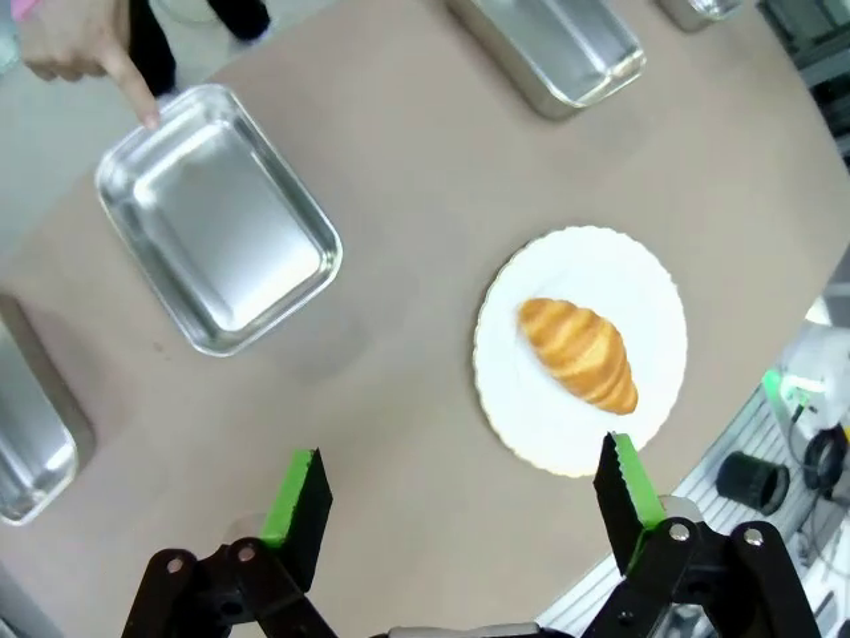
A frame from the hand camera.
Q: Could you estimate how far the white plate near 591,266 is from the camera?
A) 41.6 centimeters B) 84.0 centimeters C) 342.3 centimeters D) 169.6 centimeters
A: A)
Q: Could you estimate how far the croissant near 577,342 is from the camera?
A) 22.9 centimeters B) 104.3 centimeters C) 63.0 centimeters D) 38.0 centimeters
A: D)
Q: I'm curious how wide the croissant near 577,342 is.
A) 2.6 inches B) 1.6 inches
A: A)
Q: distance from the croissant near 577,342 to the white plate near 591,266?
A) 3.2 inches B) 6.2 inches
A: A)
